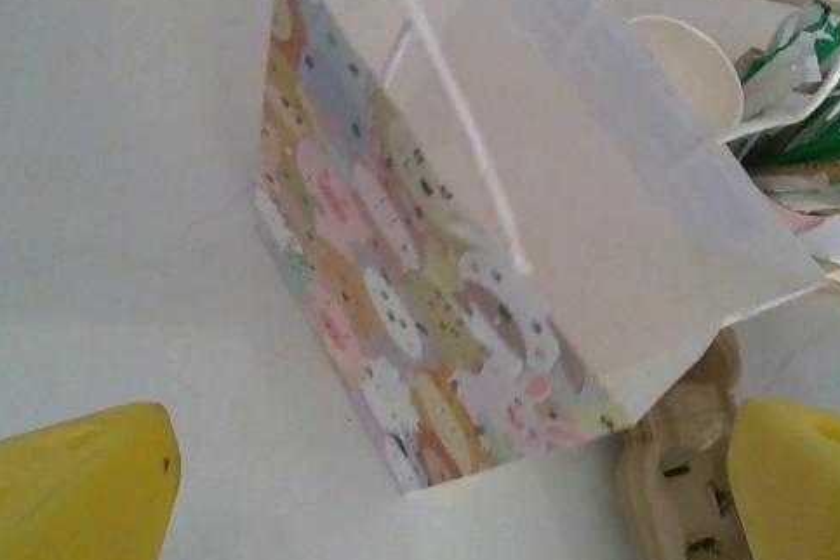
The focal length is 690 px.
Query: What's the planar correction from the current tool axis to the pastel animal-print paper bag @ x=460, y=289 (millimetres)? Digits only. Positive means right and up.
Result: 4, -72
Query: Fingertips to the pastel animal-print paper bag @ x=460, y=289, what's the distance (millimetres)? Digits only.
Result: 158
